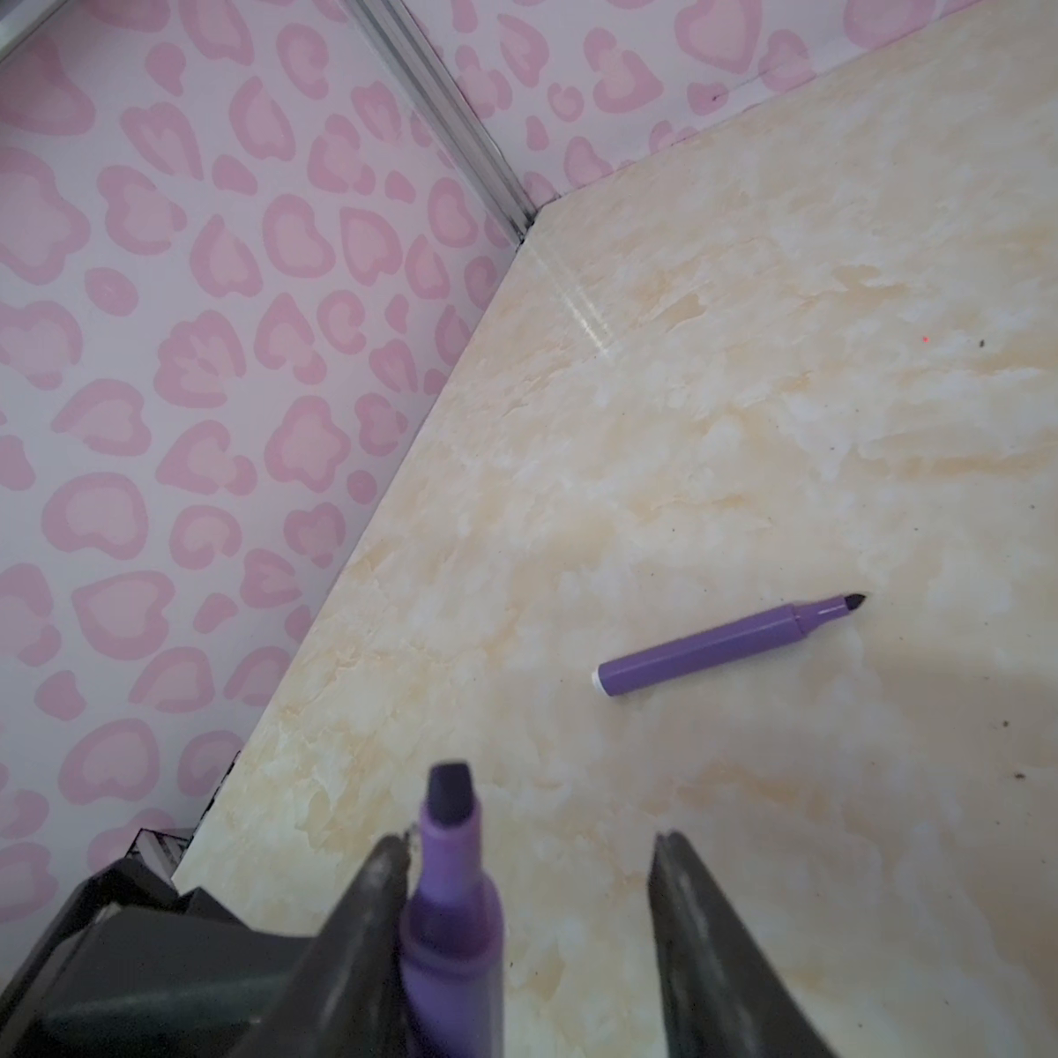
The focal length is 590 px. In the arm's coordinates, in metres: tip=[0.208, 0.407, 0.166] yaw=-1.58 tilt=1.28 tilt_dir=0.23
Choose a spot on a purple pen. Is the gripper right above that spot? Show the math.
Purple pen: pixel (788, 622)
Going straight down, the gripper lands at: (831, 982)
Gap right in the image: about 0.025 m, ignoring height (the point only appears left of the landing spot because of the viewpoint)
Gap up in the image: about 0.109 m
Image right, in the arm's axes = (cos(yaw), sin(yaw)) = (cos(-1.58), sin(-1.58)) = (-0.009, -1.000)
Image up, in the arm's axes = (-sin(yaw), cos(yaw)) = (1.000, -0.009)
Move = gap right * image right + gap up * image up = 0.025 * (-0.009, -1.000) + 0.109 * (1.000, -0.009) = (0.109, -0.026) m
Goal = tip + move = (0.208, 0.407) + (0.109, -0.026) = (0.317, 0.381) m
Length of the move = sqrt(0.109^2 + (-0.026)^2) = 0.112 m
Lined up (within 0.02 m)? 0.112 >= 0.02, so no
